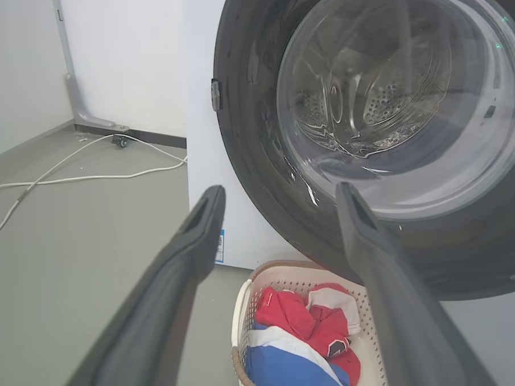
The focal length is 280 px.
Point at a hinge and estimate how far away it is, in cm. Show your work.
Location: (215, 95)
Opposite edges: (214, 78), (217, 111)
Apparent size = sqrt((217 - 214)^2 + (111 - 78)^2) = 33 px
Real size: about 4.8 cm
Distance = focal length * real size / apparent size = 280 * 4.8 / 33 = 40.7 cm
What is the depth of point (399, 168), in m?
0.517
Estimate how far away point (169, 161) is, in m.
1.100
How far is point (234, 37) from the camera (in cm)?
38.2
